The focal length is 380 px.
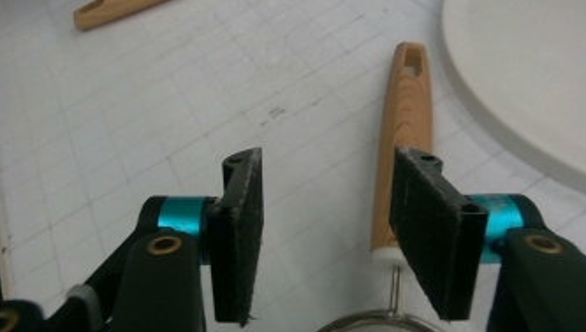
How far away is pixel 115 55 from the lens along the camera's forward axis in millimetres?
262

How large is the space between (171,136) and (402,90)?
127 mm

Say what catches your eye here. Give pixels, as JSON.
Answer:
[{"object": "wooden-handled mesh strainer", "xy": [403, 120]}]

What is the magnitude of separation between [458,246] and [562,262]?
0.016 meters

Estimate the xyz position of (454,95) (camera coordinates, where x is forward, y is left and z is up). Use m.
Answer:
(0.194, -0.082, 0.036)

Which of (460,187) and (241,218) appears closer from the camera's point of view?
(241,218)

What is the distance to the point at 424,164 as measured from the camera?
91 mm

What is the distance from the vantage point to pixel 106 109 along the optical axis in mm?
237

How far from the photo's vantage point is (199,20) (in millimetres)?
263

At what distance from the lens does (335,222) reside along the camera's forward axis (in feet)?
0.567

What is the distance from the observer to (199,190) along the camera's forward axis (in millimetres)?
195

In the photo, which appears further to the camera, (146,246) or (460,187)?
(460,187)

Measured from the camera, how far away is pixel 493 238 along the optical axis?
2.91 inches

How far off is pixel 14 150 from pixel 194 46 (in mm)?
130

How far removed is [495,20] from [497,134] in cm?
6.7

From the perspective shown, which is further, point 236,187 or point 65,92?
point 65,92

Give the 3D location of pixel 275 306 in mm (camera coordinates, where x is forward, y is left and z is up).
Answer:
(160, 7, -59)

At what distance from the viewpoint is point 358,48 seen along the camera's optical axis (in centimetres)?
22.2
